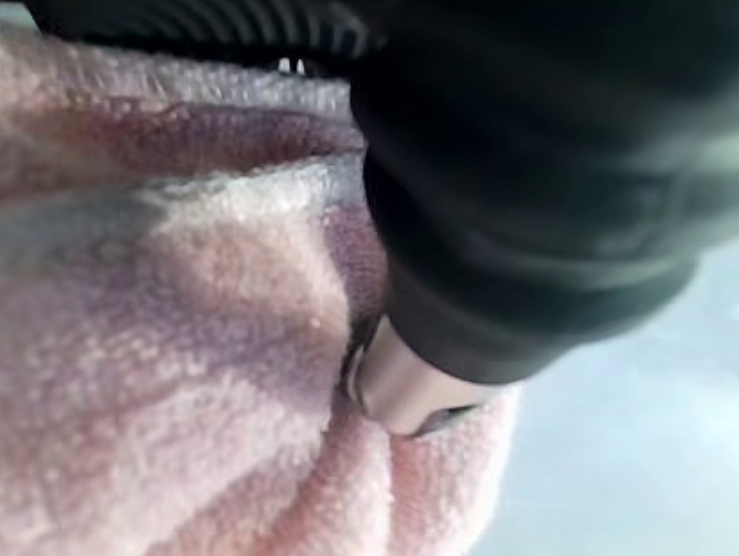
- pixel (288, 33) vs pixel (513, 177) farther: pixel (288, 33)
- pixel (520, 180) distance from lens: 6.9 cm
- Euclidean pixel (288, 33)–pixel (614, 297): 6.7 cm
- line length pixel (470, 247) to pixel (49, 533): 9.1 cm
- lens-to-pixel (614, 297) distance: 8.9 cm
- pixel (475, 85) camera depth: 6.7 cm
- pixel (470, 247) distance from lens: 8.6 cm
